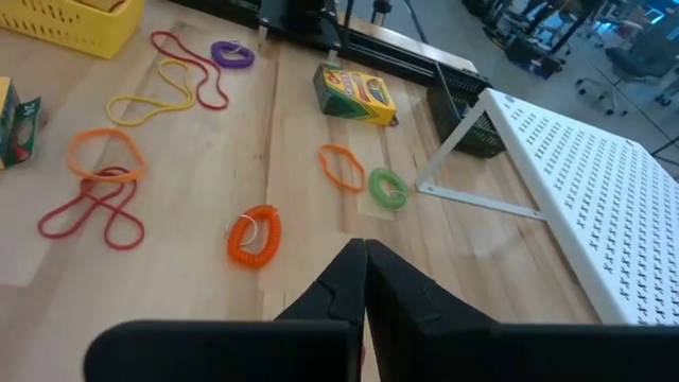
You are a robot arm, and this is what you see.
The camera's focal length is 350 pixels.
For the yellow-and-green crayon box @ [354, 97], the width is 4.2in.
